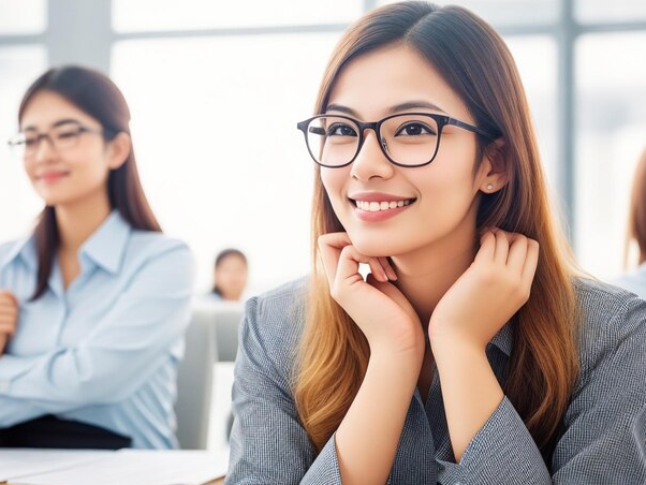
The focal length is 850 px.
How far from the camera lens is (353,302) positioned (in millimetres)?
1472

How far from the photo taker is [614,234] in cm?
660

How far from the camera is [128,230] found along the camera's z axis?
8.40 feet

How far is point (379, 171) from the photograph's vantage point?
4.54 ft

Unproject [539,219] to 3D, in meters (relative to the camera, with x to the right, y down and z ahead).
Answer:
(0.39, -0.04, 1.53)

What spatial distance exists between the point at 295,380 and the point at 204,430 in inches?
35.1

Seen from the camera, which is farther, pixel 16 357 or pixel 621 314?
pixel 16 357

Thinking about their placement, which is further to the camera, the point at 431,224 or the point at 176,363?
the point at 176,363

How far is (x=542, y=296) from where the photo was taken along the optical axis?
1.50 metres

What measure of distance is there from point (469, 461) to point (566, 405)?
0.21 m

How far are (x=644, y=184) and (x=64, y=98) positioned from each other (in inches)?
69.0

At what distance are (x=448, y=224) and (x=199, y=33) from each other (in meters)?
5.72

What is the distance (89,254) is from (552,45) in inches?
196

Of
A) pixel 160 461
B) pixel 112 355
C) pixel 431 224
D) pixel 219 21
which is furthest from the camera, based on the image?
pixel 219 21

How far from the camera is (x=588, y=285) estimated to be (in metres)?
1.52

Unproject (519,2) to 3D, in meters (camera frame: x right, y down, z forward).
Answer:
(1.51, -1.84, 6.53)

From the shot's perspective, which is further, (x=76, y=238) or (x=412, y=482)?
(x=76, y=238)

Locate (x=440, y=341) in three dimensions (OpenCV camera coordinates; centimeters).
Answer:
(19, 16, 138)

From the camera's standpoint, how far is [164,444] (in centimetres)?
240

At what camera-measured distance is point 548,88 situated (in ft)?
21.3

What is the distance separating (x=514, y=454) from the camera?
4.25 ft

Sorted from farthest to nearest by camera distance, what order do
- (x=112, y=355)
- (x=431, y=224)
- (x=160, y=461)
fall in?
(x=112, y=355) → (x=160, y=461) → (x=431, y=224)

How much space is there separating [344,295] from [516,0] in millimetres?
5610
